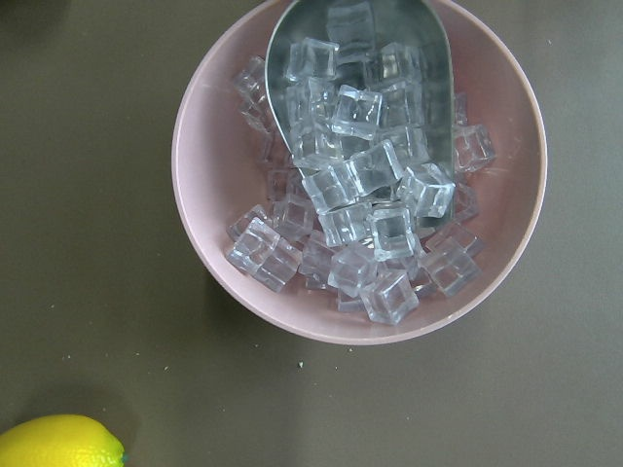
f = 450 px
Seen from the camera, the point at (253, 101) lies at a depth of 28.5 centimeters.
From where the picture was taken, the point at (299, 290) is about 29.9 centimeters away.
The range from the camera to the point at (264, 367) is 33.4 centimeters.
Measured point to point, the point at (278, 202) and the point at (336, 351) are 12.1 centimeters apart.
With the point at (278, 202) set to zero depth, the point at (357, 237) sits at -4.0 centimeters.
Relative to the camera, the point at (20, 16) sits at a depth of 36.5 centimeters.
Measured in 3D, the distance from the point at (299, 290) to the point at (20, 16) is 32.2 centimeters.
